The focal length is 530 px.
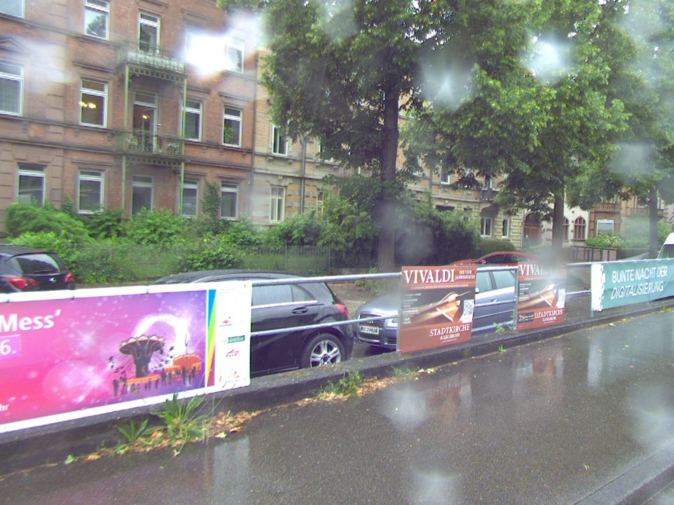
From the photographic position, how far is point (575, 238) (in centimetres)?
4768

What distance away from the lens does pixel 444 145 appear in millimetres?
25054

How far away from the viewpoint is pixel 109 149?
77.6 ft

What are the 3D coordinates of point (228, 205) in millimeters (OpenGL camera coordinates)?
(-5562, 2378, -28161)

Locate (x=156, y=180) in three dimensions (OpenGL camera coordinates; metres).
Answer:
(-8.18, 3.19, -25.12)

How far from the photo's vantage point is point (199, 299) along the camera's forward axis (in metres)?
4.05

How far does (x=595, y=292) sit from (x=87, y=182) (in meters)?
22.5

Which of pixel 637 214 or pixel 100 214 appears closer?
pixel 100 214

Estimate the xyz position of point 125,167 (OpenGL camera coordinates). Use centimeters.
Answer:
(-928, 363, -2432)

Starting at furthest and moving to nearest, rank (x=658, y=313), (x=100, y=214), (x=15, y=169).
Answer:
(x=100, y=214)
(x=15, y=169)
(x=658, y=313)

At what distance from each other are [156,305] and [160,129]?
75.6 ft

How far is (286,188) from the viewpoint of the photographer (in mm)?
29317

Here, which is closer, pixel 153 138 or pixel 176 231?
pixel 176 231

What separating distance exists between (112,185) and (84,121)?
109 inches

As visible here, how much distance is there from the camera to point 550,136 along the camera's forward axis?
13.9 meters

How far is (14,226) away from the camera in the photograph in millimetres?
18381

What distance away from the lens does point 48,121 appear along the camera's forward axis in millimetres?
22322

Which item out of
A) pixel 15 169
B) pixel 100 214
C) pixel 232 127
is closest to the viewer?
pixel 15 169

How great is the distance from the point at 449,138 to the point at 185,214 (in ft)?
42.5

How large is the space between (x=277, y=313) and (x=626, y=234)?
54.4 meters

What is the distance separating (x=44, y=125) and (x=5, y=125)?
4.22 ft

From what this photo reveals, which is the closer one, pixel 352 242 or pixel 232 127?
pixel 352 242

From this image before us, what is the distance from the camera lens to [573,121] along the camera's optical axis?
12696 mm
